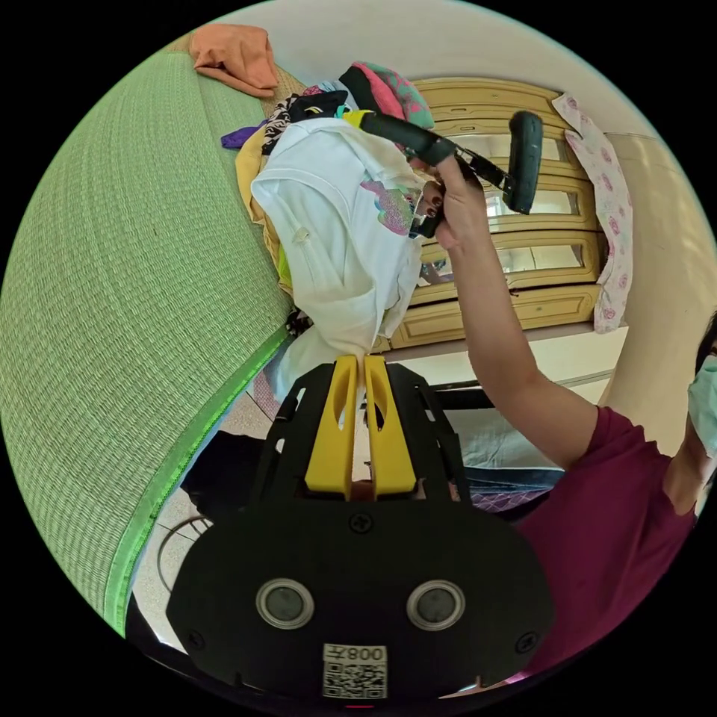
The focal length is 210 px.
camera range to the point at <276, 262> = 27.1cm
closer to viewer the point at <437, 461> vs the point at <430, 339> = the point at <437, 461>
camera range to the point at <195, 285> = 16.8cm
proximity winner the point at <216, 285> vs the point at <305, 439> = the point at <305, 439>
